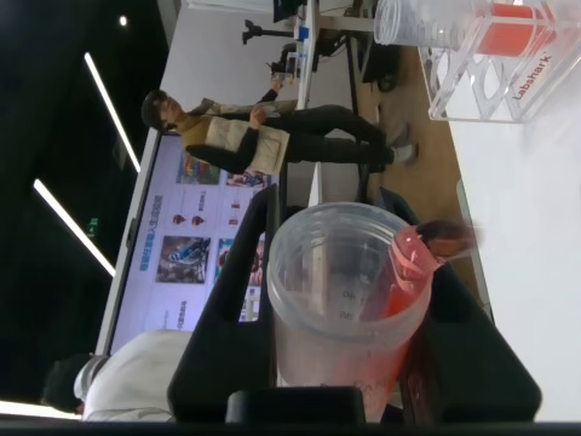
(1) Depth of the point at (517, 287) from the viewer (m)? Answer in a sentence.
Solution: Measured from the camera, the point at (517, 287) is 0.289 m away.
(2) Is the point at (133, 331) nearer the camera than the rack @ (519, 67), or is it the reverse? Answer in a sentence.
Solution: In the depth comparison of the point at (133, 331) and the rack @ (519, 67), the closer one is the rack @ (519, 67).
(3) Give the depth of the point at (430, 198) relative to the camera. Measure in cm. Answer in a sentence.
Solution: In camera coordinates, the point at (430, 198) has a depth of 221.0 cm.
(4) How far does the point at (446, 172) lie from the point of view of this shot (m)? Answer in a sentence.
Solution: The distance between the lens and the point at (446, 172) is 2.023 m.
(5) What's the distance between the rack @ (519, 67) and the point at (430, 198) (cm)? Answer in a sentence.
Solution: The direct distance between the rack @ (519, 67) and the point at (430, 198) works out to 206.5 cm.
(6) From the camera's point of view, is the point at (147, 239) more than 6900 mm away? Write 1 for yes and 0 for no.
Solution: 0
